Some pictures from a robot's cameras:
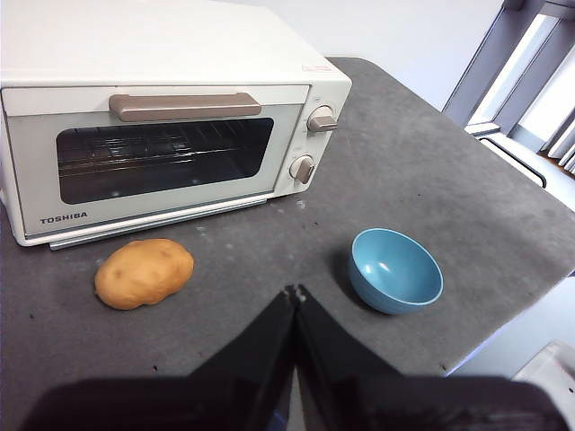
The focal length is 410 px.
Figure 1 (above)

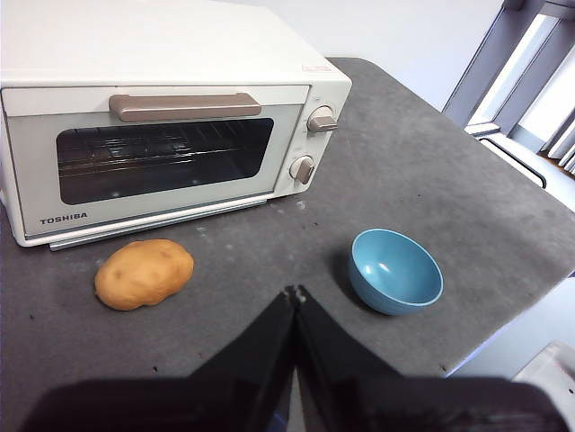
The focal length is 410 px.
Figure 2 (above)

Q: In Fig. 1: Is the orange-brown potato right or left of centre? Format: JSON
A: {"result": "left"}
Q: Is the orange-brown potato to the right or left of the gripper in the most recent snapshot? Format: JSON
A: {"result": "left"}
